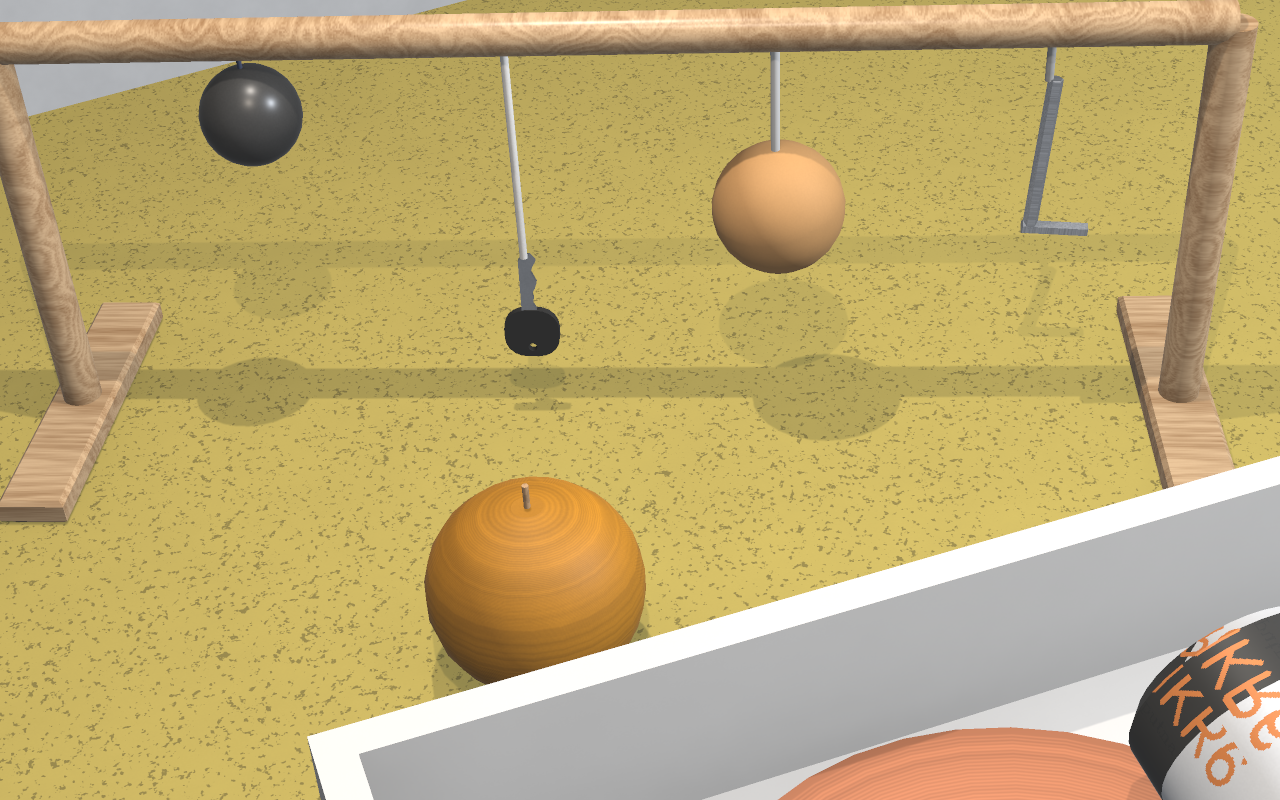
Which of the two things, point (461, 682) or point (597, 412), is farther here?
point (597, 412)

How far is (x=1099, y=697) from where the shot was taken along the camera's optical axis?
705mm

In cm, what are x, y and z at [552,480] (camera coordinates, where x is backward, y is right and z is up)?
(-71.4, -3.3, -3.1)

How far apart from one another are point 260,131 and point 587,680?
0.28 metres

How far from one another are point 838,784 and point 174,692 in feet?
0.87

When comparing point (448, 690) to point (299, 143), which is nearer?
point (448, 690)

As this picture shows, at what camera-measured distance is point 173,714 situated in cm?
72.4

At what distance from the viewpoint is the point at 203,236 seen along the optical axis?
1013mm

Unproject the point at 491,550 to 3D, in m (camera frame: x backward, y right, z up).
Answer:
(-0.682, -0.054, -0.055)

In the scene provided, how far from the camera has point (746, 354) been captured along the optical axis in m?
0.90

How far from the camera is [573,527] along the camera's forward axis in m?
0.69

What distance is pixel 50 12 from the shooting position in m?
2.49

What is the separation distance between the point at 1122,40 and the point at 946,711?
0.27m

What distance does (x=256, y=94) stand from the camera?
764mm

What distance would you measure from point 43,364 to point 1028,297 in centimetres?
48.7

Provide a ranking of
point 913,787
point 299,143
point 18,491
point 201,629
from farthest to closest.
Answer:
point 299,143, point 18,491, point 201,629, point 913,787

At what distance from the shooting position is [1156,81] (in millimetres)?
1105
